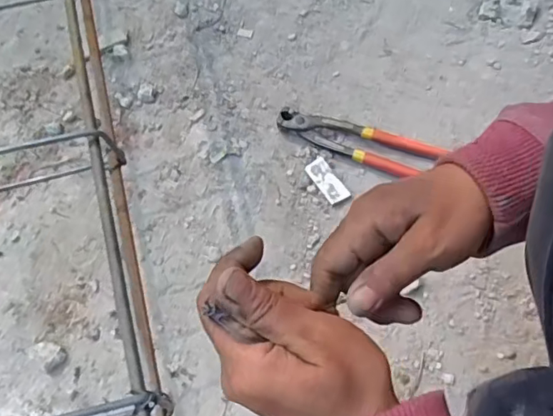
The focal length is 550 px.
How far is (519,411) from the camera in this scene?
0.457 m

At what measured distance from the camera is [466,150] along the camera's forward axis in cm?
30.9

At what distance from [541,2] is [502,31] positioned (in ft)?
0.214

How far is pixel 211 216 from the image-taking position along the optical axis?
622mm

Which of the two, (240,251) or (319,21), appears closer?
(240,251)

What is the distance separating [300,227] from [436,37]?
12.11 inches

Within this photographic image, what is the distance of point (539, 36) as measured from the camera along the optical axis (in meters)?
0.651

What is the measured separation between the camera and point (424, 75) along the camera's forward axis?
2.147 feet

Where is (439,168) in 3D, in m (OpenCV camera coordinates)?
(0.094, -0.023, 0.307)

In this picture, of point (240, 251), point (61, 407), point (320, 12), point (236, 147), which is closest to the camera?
point (240, 251)

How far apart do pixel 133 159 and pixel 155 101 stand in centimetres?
8.5

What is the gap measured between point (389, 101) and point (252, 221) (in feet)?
0.721

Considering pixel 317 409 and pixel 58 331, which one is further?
pixel 58 331

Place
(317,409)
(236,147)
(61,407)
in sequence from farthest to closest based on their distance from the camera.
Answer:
(236,147) > (61,407) > (317,409)

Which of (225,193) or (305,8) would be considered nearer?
(225,193)

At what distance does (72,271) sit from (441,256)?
0.461 meters

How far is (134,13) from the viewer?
0.787 metres

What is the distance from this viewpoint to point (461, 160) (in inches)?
11.99

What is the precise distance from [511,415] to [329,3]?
53.7 cm

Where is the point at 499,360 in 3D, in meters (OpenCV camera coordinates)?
(0.213, 0.145, 0.512)

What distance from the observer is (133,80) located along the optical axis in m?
0.731

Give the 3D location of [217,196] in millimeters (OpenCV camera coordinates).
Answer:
(-66, -14, 630)

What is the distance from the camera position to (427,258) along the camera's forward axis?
28.4 cm
